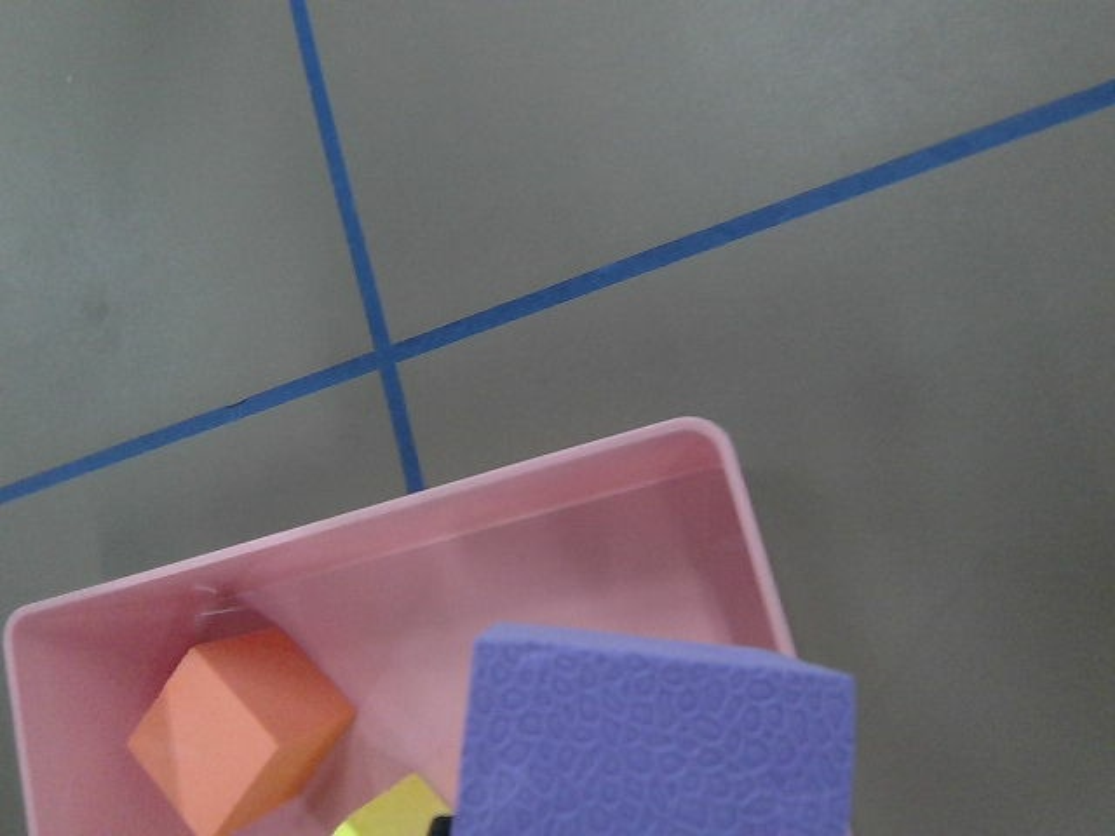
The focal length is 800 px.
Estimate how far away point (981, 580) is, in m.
0.32
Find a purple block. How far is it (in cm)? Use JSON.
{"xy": [601, 732], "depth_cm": 11.7}
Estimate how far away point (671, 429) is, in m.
0.26
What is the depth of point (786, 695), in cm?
11.7
